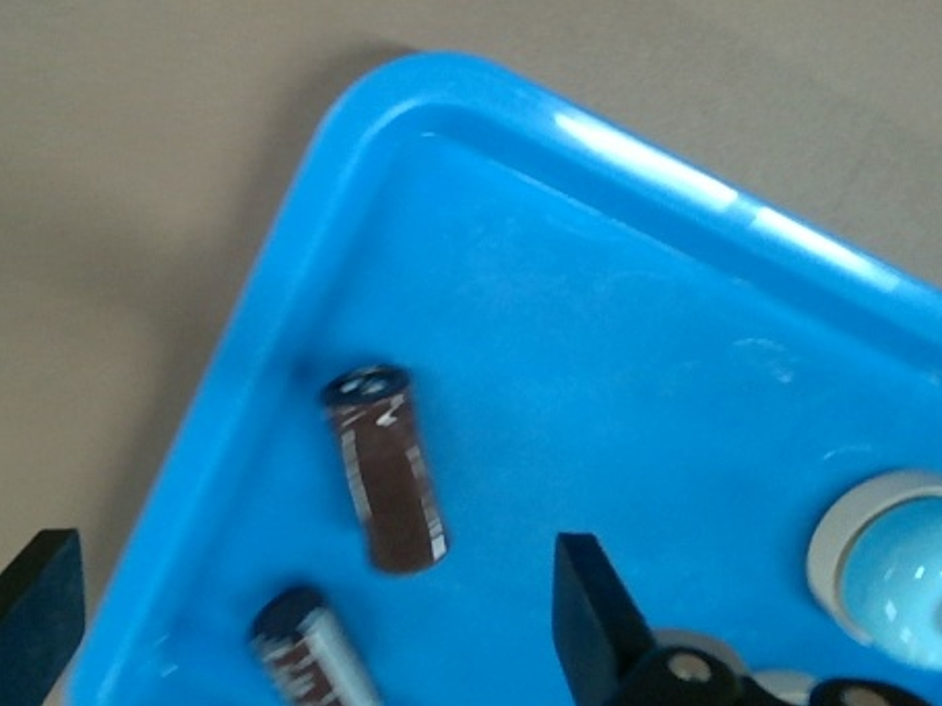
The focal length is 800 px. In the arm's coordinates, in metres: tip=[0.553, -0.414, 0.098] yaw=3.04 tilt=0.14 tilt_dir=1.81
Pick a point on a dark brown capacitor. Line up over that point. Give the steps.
Dark brown capacitor: pixel (389, 467)
Spot straight below the gripper: (321, 413)
Gap right in the image ≈ 0.021 m
Gap up in the image ≈ -0.015 m
Image right, in the arm's axes = (cos(yaw), sin(yaw)) = (cos(3.04), sin(3.04)) = (-0.995, 0.101)
Image up, in the arm's axes = (-sin(yaw), cos(yaw)) = (-0.101, -0.995)
Move = gap right × image right + gap up × image up = 0.021 × (-0.995, 0.101) + (-0.015) × (-0.101, -0.995) = (-0.019, 0.017) m
New position = tip + move = (0.553, -0.414) + (-0.019, 0.017) = (0.534, -0.397) m
Distance to move = √((-0.019)² + 0.017²) = 0.025 m
Lined up before the move (within 0.02 m)? 0.025 ≥ 0.02, so no
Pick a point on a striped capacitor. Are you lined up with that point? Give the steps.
Striped capacitor: pixel (317, 663)
Spot straight below the gripper: (321, 413)
Gap right in the image ≈ -0.004 m
Gap up in the image ≈ -0.085 m
Image right, in the arm's axes = (cos(yaw), sin(yaw)) = (cos(3.04), sin(3.04)) = (-0.995, 0.101)
Image up, in the arm's axes = (-sin(yaw), cos(yaw)) = (-0.101, -0.995)
Move = gap right × image right + gap up × image up = -0.004 × (-0.995, 0.101) + (-0.085) × (-0.101, -0.995) = (0.013, 0.084) m
New position = tip + move = (0.553, -0.414) + (0.013, 0.084) = (0.566, -0.330) m
Distance to move = √(0.013² + 0.084²) = 0.085 m
Lined up (within 0.02 m)? 0.085 ≥ 0.02, so no
